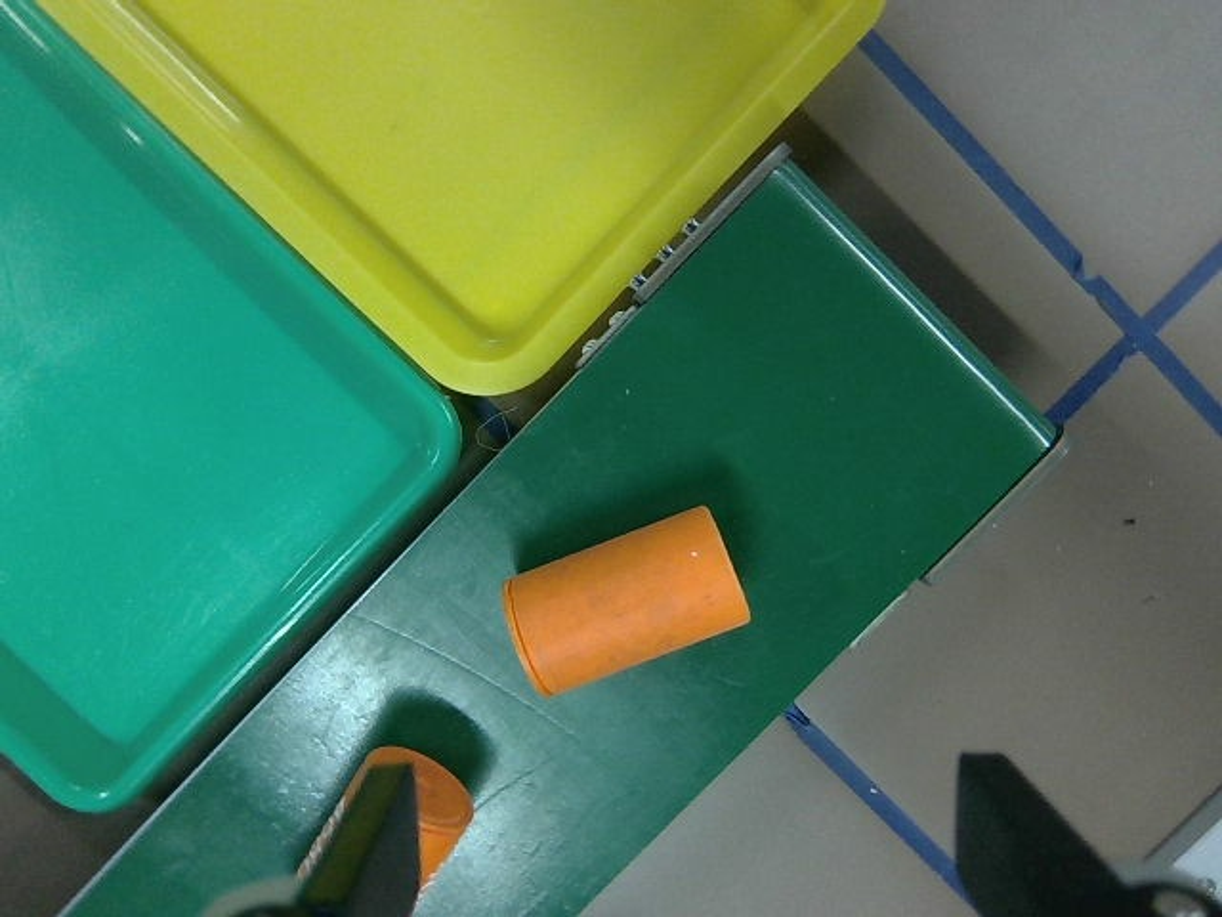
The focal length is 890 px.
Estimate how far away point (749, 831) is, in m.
0.423
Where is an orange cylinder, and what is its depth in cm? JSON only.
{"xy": [638, 597], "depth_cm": 31.2}
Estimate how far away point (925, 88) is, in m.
0.395
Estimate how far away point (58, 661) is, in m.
0.410
